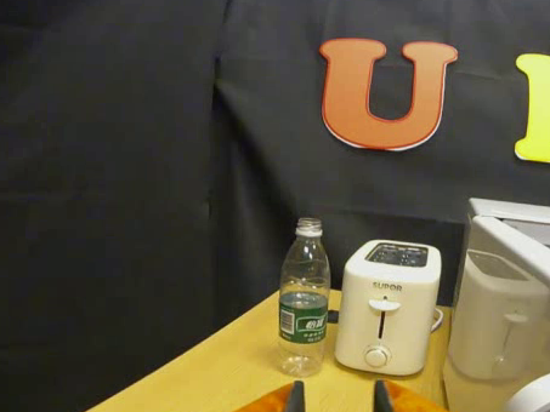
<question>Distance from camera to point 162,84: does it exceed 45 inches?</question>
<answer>no</answer>
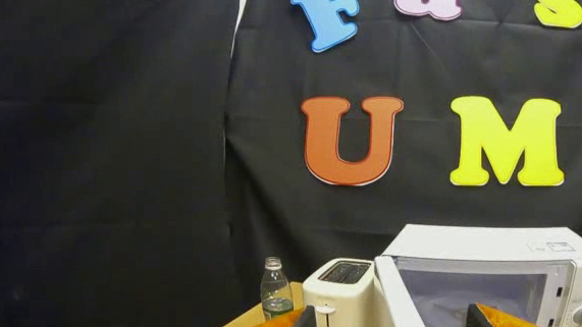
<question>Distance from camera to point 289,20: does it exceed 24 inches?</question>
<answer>yes</answer>
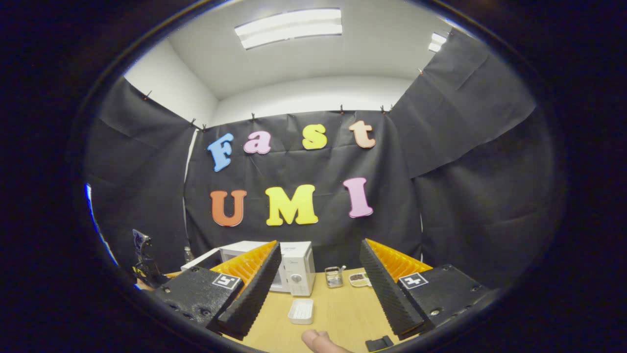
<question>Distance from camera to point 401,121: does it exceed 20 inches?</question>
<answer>yes</answer>
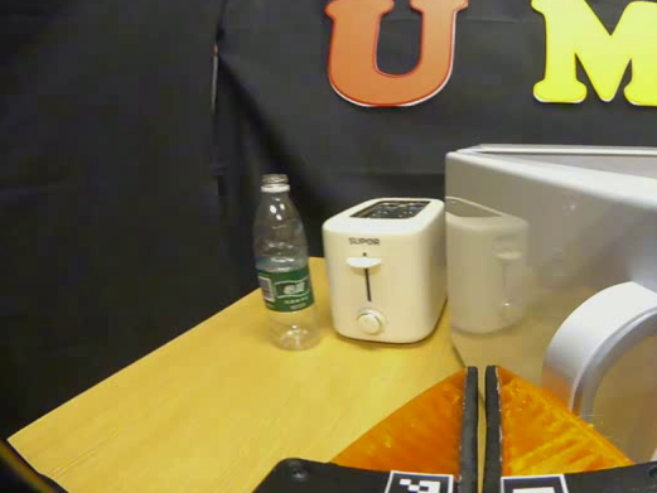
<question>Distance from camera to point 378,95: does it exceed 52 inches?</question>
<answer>no</answer>
